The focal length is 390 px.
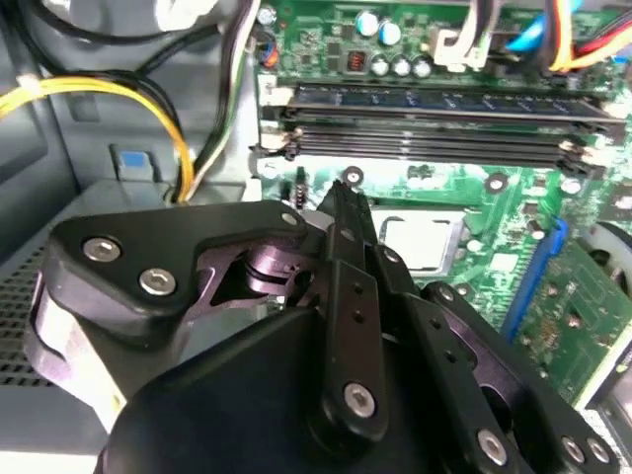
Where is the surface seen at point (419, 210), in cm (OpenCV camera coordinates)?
(5.7, -1.2, 21.3)

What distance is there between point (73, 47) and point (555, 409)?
236mm

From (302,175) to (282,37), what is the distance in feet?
0.220

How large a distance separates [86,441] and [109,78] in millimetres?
112

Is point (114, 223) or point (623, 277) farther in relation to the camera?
point (623, 277)

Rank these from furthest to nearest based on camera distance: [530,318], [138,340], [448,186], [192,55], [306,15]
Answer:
[530,318], [448,186], [192,55], [306,15], [138,340]

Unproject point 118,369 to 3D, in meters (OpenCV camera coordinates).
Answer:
(-0.033, 0.023, 0.065)

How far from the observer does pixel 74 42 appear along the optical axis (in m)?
0.185

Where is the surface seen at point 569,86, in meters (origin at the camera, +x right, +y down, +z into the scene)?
(0.108, -0.063, 0.165)

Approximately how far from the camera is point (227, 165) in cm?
21.6

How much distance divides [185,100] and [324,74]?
0.239 ft

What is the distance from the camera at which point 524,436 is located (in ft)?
0.290

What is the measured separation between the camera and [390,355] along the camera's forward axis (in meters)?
0.091

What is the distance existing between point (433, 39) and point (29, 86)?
14.6cm

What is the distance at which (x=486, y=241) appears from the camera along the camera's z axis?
0.226 meters

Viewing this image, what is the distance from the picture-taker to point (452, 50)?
14.7 cm

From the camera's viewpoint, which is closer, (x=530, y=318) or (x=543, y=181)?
(x=543, y=181)

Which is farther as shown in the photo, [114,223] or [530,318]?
[530,318]

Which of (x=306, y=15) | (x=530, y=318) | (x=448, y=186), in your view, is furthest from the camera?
(x=530, y=318)

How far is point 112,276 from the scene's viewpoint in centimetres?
6.8

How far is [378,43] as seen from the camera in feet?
0.551

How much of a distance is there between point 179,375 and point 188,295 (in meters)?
0.016

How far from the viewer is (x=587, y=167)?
0.592 feet
